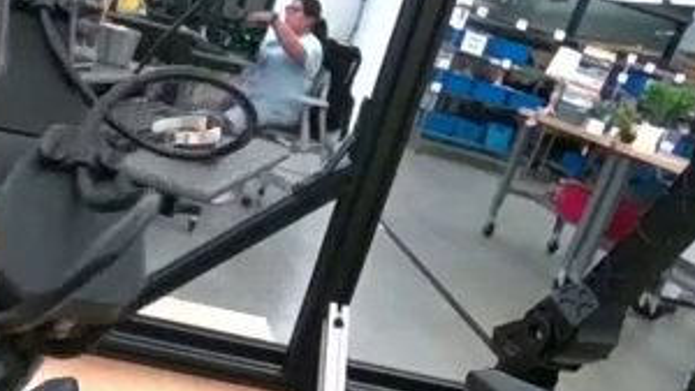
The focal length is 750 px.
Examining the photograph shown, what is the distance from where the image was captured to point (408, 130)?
69.6cm

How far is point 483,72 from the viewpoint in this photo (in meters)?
5.634

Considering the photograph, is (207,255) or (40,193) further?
(207,255)

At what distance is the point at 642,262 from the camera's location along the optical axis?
770 mm

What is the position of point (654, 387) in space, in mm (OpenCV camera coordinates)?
(1436, 931, 3852)

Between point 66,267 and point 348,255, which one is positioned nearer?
point 66,267

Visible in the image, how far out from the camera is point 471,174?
5685 mm

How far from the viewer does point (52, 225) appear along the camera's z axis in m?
0.274

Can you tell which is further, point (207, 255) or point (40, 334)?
point (207, 255)

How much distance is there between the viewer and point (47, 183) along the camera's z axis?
0.914 feet

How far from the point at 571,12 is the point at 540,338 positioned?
512.7 centimetres

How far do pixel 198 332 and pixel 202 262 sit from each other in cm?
8.8

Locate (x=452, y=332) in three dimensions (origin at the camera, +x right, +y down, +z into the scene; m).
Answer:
(0.456, 0.622, 3.499)

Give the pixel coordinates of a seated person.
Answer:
(290, 54)

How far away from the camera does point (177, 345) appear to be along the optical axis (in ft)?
2.353

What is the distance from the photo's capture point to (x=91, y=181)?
0.951 feet

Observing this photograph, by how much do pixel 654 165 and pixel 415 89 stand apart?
3.929m

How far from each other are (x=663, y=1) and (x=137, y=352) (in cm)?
539.1
